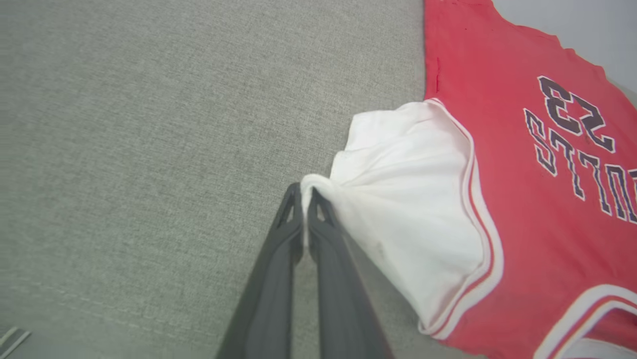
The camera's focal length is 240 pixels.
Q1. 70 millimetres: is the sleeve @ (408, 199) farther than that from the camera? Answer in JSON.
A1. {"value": true}

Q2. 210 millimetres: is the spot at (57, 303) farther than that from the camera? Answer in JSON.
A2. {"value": false}

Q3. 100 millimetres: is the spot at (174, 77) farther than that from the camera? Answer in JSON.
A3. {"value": true}

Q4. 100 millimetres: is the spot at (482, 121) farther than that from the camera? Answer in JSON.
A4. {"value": true}

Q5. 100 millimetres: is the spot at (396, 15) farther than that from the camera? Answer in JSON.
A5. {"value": true}

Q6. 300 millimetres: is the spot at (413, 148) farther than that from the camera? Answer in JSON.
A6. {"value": false}

